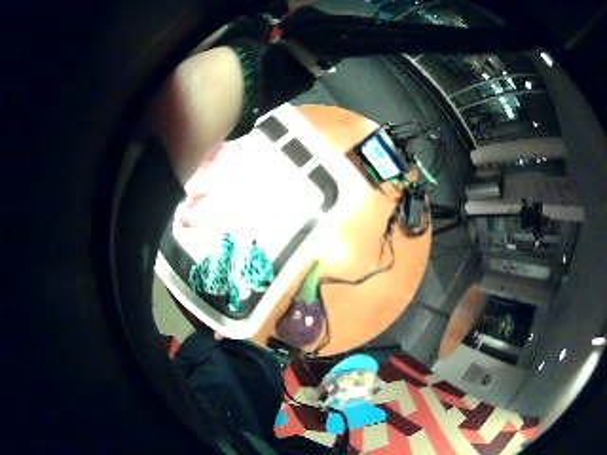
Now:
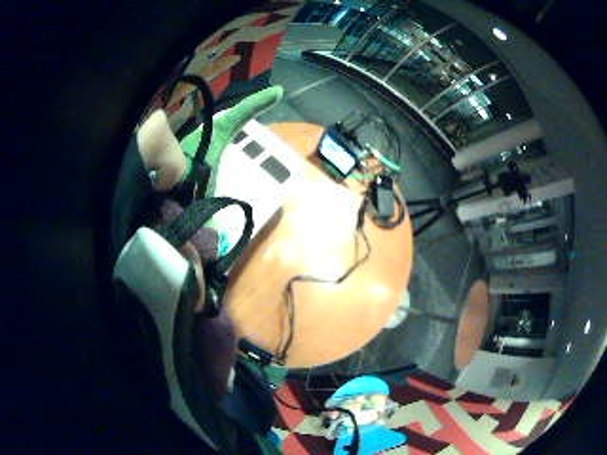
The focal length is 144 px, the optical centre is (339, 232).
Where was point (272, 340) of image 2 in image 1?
hidden
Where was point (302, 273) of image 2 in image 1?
[330, 275]
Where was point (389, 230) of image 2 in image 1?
[413, 239]
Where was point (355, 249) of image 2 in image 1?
[380, 254]
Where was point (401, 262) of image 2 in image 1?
[415, 267]
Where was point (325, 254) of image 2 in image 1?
[354, 261]
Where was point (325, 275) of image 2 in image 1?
[349, 277]
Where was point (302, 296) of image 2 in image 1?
[330, 297]
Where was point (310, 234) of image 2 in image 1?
[342, 241]
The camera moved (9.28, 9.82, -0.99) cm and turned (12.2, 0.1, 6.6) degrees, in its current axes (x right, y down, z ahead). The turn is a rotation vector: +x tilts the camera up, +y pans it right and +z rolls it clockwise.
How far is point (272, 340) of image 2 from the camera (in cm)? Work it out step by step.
Same point in image 1: hidden, so can't triangulate
Estimated depth ≈ 28.1 cm
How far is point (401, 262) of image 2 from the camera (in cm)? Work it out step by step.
Same point in image 1: (415, 267)
Lens distortion: too large to triangulate
Estimated depth ≈ 47.4 cm
